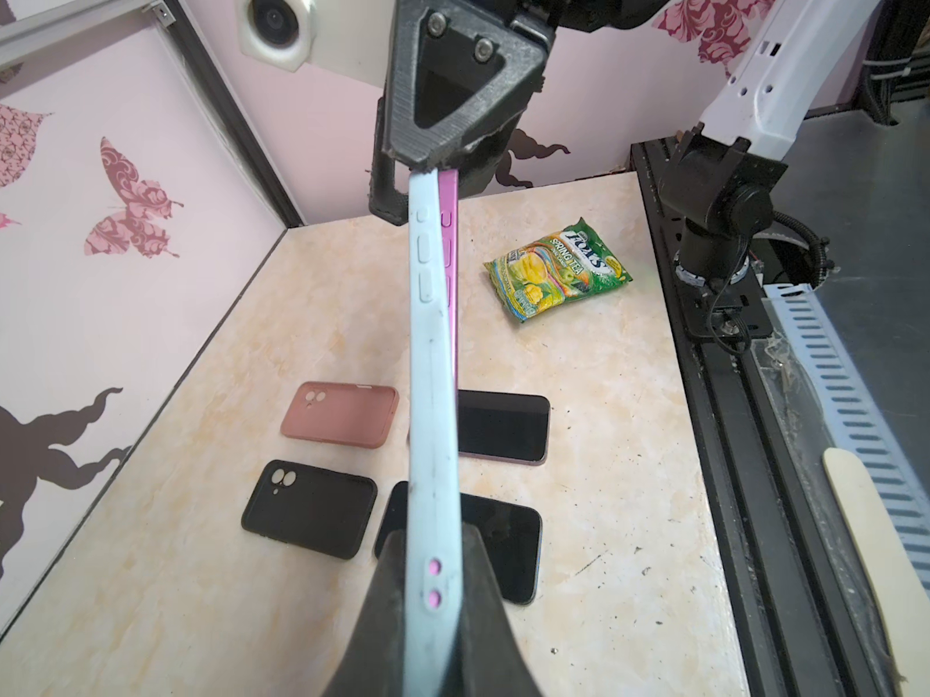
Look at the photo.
If a spotlight sweeping sideways lit the slim pink phone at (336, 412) first and then the green snack packet at (561, 269), which way was it moving, right or left?

right

If you spun the picture half a turn, which of the slim pink phone or the green snack packet at (561, 269) would sit lower in the frame?

the green snack packet

Suppose the slim pink phone leans over sideways onto the green snack packet at (561, 269). Which side of the slim pink phone should be propped, right or left, camera's view?

right

If the image is covered over from the bottom upward, is the green snack packet at (561, 269) hidden before the slim pink phone?

no

